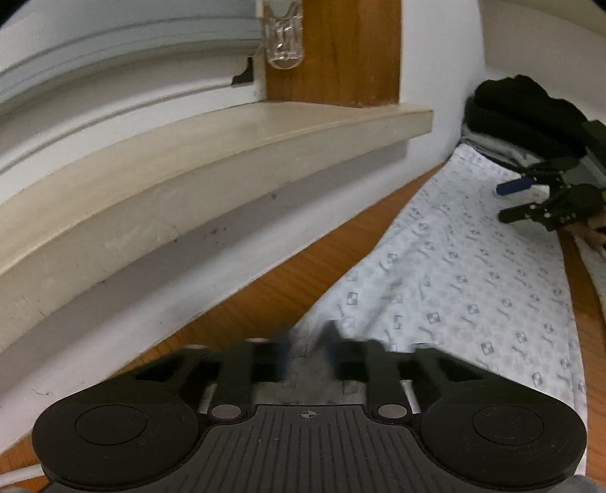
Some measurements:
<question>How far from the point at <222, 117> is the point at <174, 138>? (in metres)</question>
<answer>0.057 m.</answer>
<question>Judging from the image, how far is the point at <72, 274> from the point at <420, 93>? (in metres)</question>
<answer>0.377 m.</answer>
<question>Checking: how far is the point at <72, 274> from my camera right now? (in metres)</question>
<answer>0.074 m.</answer>
